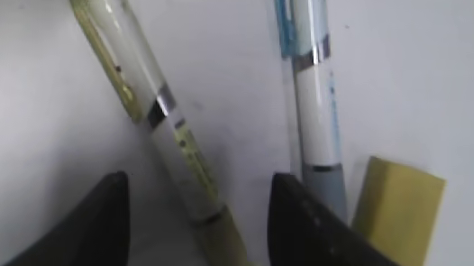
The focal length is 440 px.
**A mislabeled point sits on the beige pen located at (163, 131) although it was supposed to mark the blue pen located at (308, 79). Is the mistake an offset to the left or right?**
left

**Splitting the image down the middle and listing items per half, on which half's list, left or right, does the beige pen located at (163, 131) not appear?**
right

